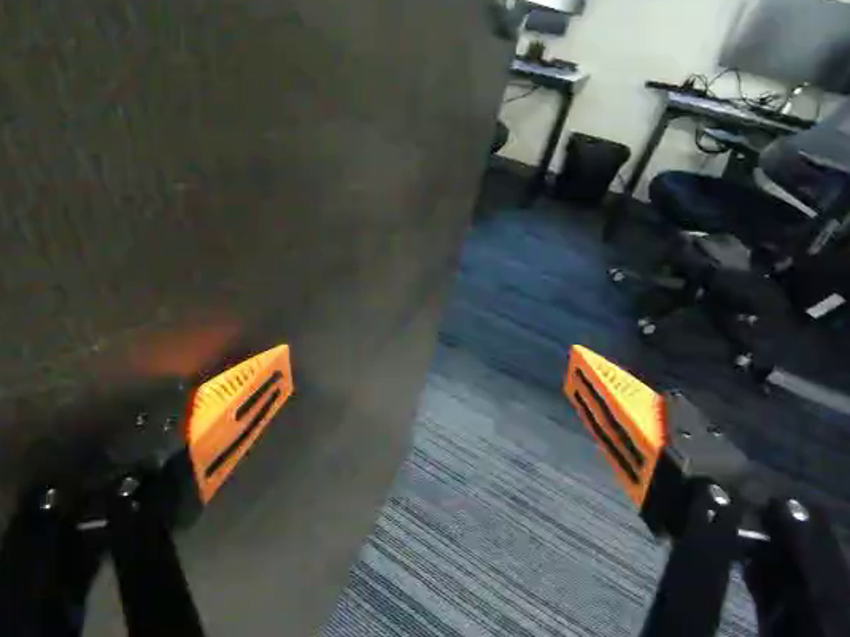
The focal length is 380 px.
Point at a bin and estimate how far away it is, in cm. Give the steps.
Location: (588, 169)
Endpoints: (580, 204), (601, 139)
Span in pixels = √((601 − 580)² + (204 − 139)²) = 68 px
True span ≈ 41.9 cm
Depth = focal length × true span / span in pixels = 380 × 41.9 / 68 = 234.1 cm
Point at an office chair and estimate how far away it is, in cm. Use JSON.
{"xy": [760, 208], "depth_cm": 134.3}
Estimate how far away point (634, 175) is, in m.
2.364
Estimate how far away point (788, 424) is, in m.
1.243
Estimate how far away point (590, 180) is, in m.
2.440
